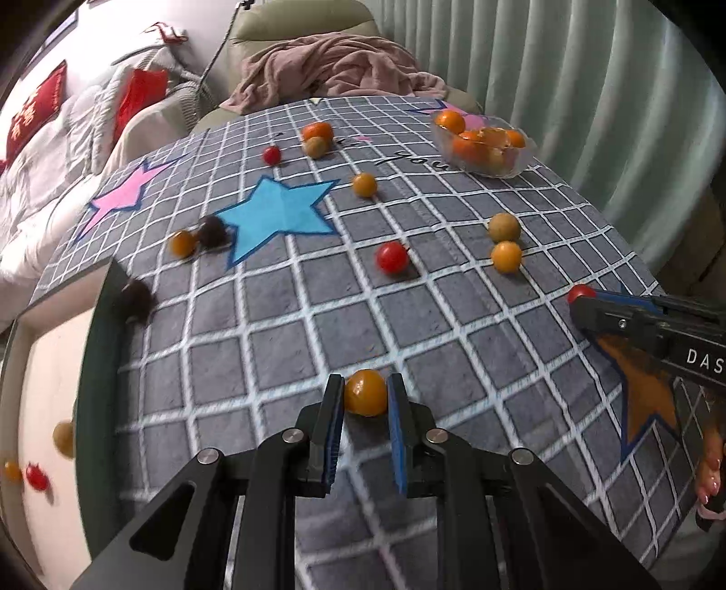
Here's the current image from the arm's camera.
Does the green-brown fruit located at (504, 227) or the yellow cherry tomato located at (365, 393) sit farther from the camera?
The green-brown fruit is deeper.
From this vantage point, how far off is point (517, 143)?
0.234 m.
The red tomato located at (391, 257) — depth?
That's 0.168 m.
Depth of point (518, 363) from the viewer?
0.140 m.
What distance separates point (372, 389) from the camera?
0.112 m.
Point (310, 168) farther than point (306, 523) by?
About 0.168 m.
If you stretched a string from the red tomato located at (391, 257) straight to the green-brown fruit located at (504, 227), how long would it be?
Roughly 0.093 m in a straight line.
